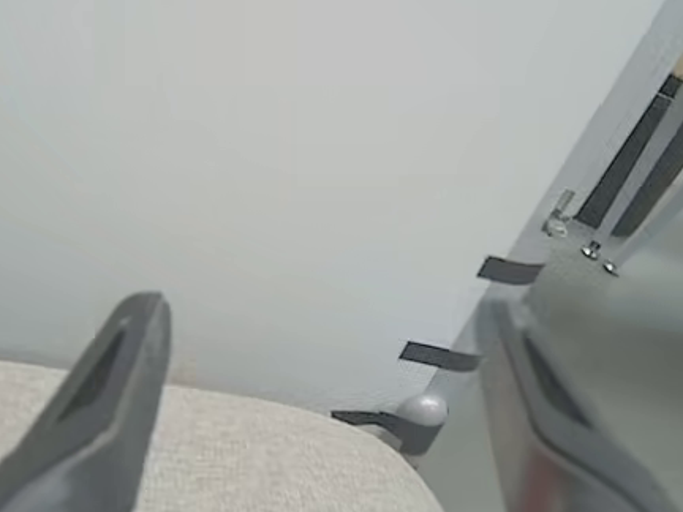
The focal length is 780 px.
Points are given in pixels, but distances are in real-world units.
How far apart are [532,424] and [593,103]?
0.450 metres

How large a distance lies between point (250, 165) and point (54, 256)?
148mm

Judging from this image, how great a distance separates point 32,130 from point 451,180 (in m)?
0.264

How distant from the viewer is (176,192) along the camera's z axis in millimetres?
491

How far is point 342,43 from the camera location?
1.464ft

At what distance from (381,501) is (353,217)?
0.190 metres

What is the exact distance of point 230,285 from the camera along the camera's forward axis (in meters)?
0.543

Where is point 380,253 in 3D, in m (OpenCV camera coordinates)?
(0.026, -0.002, 0.543)

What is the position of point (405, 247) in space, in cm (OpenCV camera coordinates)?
(4.3, -0.6, 54.3)

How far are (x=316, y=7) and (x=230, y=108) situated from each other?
7.9cm

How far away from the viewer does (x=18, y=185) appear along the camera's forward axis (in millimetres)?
474

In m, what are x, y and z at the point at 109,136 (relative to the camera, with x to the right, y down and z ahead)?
(-0.140, -0.072, 0.463)

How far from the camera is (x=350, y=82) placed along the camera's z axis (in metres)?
0.462

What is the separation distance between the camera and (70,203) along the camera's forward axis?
48.7 centimetres

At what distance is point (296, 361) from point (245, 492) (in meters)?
0.232

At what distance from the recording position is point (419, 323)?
58.9cm

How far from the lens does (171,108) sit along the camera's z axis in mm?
456

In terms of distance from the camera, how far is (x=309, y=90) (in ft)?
1.512
